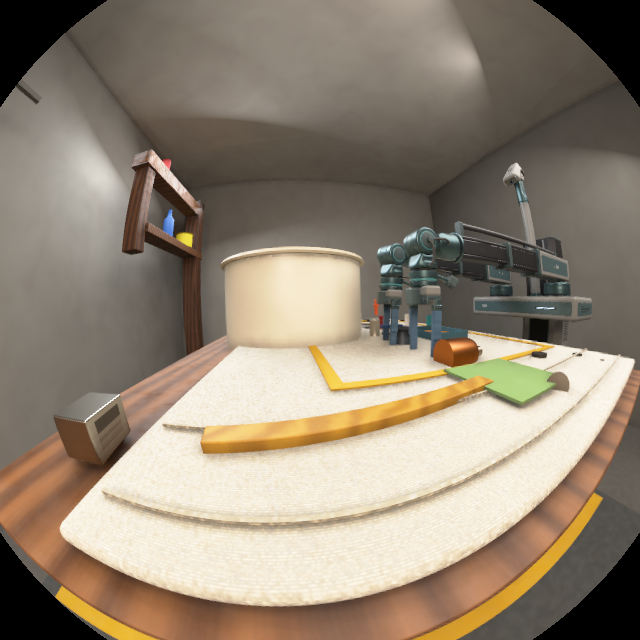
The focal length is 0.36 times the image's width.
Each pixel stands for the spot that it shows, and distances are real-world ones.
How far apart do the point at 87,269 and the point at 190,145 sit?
5.607ft

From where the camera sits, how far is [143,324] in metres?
1.868

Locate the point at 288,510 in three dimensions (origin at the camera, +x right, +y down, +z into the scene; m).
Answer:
(-0.018, 0.112, 0.103)

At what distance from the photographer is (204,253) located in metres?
2.816

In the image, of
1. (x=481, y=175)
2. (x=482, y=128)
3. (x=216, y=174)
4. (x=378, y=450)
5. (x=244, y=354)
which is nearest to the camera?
(x=378, y=450)

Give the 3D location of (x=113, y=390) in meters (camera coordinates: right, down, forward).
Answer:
(-1.683, 0.575, 1.292)

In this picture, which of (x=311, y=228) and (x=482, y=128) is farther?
(x=311, y=228)

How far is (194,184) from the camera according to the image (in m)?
2.598

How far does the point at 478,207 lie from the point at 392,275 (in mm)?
2745

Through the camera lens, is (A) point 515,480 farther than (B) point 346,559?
Yes

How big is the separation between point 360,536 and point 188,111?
2589 mm

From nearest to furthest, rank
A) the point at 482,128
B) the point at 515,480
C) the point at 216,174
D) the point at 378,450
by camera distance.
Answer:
the point at 515,480 < the point at 378,450 < the point at 482,128 < the point at 216,174

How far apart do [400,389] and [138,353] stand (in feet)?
7.790

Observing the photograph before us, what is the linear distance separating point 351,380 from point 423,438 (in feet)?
0.588

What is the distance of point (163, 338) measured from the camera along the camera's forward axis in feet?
7.488

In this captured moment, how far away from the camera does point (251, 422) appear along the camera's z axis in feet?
0.705

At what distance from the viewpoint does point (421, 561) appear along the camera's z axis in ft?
0.190

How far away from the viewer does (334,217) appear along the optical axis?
9.960 feet

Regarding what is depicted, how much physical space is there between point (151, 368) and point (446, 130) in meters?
3.983

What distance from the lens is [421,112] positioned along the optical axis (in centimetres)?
139.8

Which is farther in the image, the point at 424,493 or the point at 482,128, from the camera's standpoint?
the point at 482,128

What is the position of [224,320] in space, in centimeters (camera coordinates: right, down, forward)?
(-127.8, 0.7, 292.2)

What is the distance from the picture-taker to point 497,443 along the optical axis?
0.445 ft
